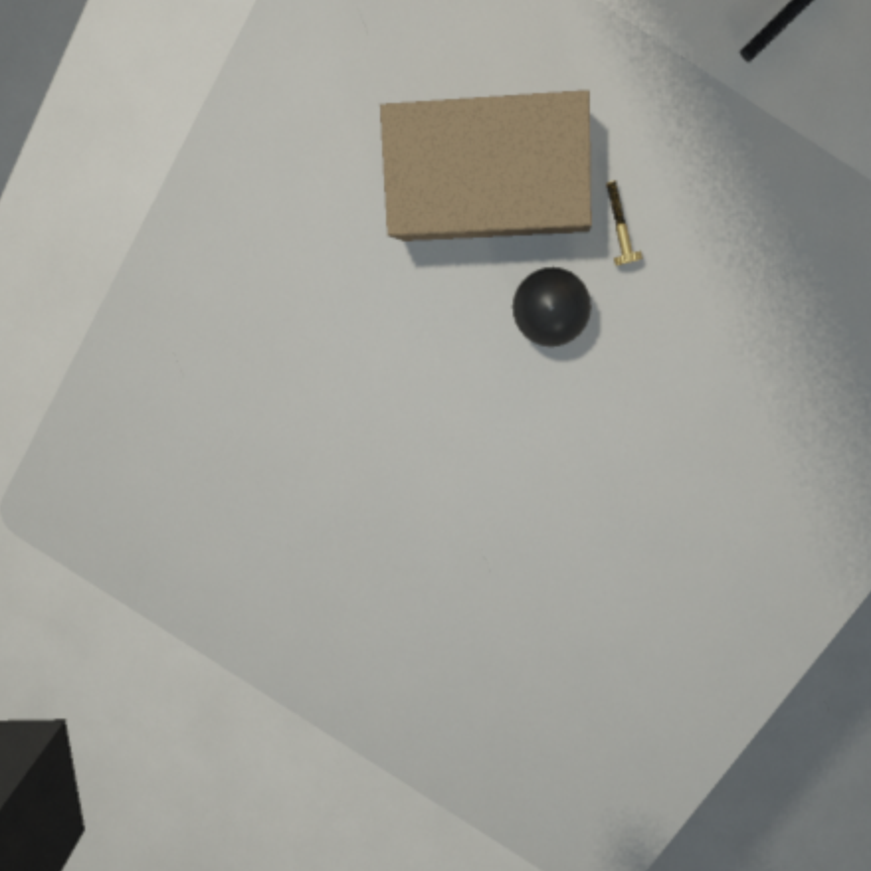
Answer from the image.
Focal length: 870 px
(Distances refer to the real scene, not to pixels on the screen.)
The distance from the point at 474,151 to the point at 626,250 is 92 mm.
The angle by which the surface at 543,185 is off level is 0 degrees.
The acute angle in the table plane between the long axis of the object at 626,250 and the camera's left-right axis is 75 degrees.
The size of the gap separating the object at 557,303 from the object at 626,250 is 20 mm.
